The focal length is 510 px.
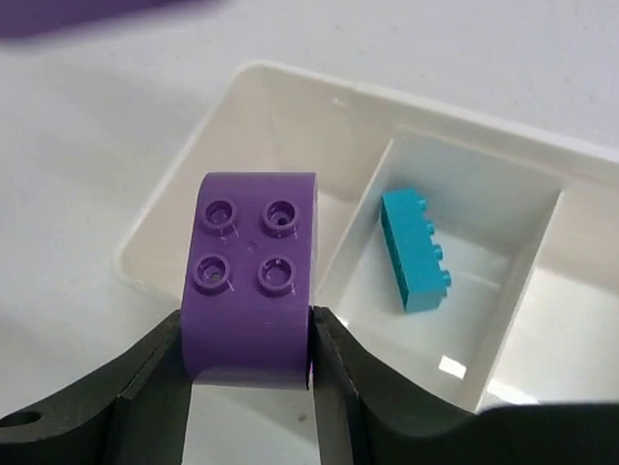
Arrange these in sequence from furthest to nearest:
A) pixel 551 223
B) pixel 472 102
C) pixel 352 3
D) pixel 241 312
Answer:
pixel 352 3 → pixel 472 102 → pixel 551 223 → pixel 241 312

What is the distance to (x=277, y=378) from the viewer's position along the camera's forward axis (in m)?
0.12

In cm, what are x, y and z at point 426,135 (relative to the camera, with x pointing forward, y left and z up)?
(26.5, -5.9, 4.9)

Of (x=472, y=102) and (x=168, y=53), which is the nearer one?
(x=472, y=102)

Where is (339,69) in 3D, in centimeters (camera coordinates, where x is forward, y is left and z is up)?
(39.2, -2.2, 12.2)

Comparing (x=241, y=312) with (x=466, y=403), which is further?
(x=466, y=403)

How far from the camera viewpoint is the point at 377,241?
0.32 m

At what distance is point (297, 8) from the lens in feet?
1.41

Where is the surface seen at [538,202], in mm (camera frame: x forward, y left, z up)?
(267, -115, 15)

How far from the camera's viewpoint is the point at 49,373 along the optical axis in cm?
30.8

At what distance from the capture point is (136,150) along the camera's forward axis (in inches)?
15.03

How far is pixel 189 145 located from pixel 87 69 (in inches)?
9.12

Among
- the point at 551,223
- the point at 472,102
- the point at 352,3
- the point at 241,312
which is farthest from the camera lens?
the point at 352,3

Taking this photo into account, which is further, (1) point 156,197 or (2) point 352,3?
(2) point 352,3

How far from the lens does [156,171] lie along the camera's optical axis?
37.0cm

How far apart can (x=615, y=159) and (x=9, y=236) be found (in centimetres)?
37.6

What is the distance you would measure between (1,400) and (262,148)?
0.23 meters

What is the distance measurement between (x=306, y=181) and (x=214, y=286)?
40 mm

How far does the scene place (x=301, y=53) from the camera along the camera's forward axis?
1.329 ft

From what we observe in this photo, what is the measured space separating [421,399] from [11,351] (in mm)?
322

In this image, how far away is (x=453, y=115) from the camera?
0.812 feet

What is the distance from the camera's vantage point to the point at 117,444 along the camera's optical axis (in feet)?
0.23

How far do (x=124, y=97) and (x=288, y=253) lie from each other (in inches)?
13.17
